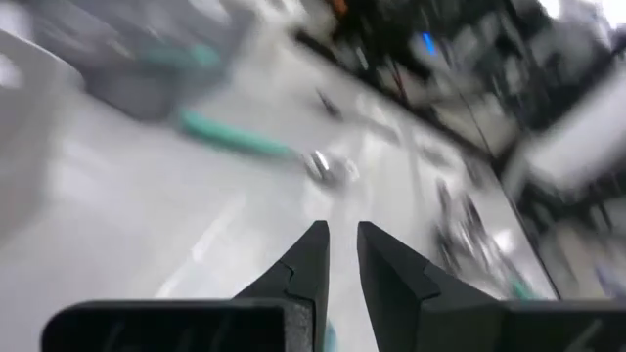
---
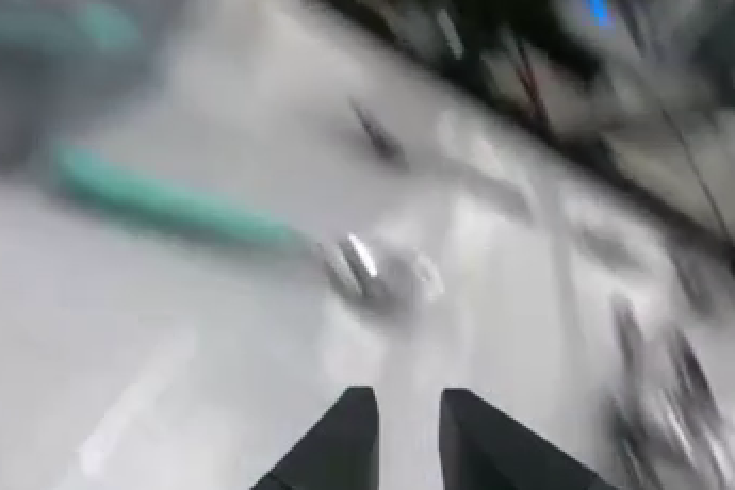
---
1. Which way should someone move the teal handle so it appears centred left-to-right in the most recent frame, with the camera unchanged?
right
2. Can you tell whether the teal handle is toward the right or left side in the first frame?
left
